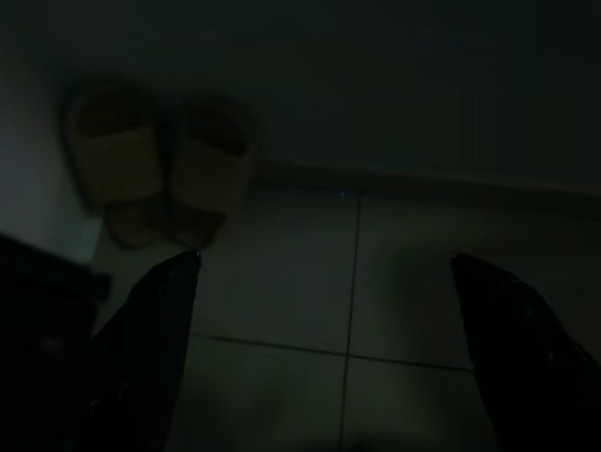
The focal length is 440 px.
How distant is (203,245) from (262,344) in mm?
188

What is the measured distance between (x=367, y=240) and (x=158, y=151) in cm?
38.2

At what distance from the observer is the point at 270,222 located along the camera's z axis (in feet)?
2.525

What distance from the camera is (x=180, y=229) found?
0.688m

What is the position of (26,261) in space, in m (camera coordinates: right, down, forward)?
(-0.316, 0.041, 0.499)

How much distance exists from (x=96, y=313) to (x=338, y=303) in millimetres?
385

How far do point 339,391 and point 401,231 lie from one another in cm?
29.1

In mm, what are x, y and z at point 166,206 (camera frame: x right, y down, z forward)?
(-196, -29, 634)

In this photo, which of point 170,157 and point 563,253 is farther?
point 563,253

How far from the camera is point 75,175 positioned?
23.19 inches

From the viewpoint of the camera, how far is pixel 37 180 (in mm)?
518

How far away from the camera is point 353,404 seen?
655mm

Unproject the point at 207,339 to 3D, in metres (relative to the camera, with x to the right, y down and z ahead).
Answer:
(-0.145, 0.177, 0.686)

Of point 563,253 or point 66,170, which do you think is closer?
point 66,170

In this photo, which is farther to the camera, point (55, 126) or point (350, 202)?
point (350, 202)

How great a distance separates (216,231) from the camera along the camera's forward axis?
716 millimetres

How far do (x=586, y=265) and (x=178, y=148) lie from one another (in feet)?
2.468

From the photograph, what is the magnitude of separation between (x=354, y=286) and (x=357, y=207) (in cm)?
14.7

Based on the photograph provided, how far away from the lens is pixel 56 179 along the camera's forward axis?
55.2cm

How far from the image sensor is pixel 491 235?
2.608 feet

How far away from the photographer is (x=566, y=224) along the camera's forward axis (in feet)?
2.675
